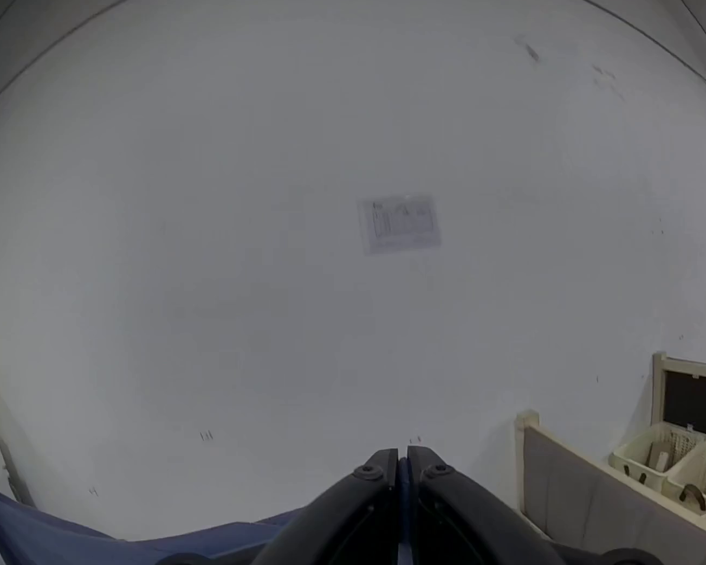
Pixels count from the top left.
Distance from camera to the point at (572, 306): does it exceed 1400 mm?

no

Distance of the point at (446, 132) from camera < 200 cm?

yes

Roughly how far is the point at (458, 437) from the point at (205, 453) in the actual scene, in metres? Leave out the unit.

0.78

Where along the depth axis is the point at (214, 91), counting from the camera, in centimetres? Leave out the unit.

88

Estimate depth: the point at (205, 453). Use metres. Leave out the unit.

0.77

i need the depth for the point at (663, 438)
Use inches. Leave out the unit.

30

